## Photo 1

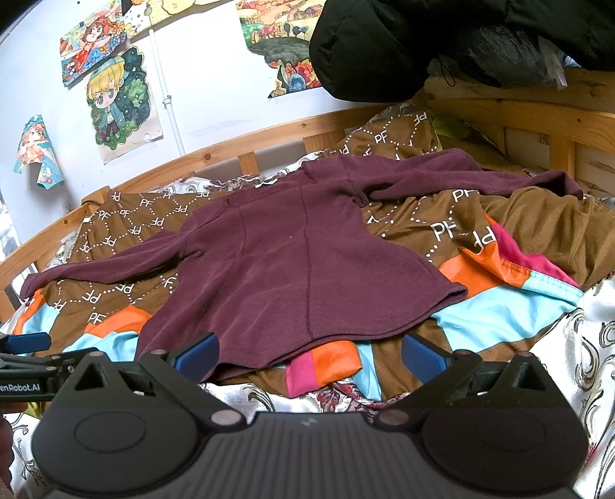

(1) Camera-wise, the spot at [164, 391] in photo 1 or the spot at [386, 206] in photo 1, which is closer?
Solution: spot at [164, 391] in photo 1
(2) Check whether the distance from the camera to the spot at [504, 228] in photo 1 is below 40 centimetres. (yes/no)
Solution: yes
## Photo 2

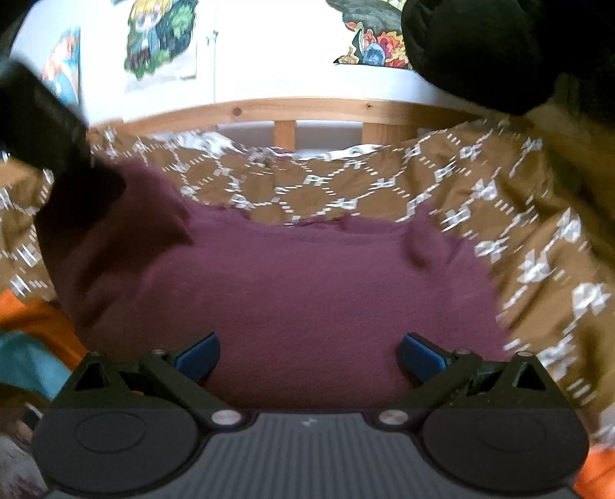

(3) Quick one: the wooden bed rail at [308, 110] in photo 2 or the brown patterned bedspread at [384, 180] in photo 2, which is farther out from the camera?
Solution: wooden bed rail
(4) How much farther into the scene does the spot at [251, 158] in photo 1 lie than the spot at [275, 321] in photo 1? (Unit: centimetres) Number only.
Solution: 47.9
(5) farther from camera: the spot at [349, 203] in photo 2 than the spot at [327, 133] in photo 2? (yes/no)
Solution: no
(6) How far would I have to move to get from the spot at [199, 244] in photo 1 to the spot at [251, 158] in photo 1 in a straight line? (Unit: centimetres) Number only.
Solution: 34.7
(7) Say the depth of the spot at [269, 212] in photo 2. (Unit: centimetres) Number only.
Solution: 36.4
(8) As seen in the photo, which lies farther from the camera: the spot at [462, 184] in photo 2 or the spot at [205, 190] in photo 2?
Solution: spot at [205, 190] in photo 2
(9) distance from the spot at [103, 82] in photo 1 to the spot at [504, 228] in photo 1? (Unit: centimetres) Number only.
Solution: 110.2
